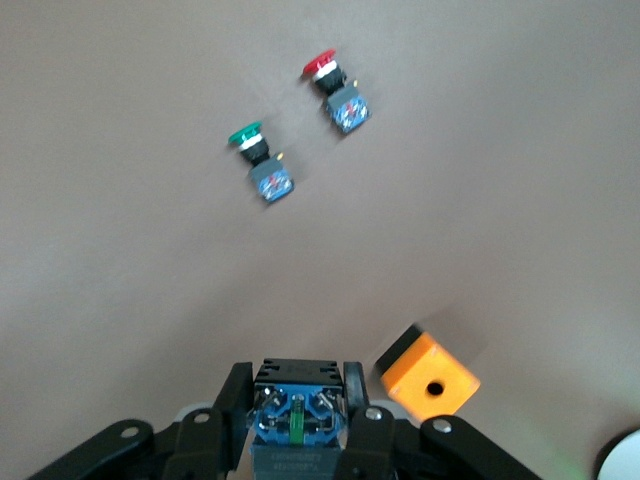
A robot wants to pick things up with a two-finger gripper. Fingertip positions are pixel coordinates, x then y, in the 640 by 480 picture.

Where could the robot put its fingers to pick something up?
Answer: [[241, 176], [289, 149]]

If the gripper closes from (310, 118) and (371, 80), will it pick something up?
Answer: Yes

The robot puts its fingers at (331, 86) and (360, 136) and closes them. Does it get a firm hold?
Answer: No

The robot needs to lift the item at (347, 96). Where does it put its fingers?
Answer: [[313, 108], [361, 77]]

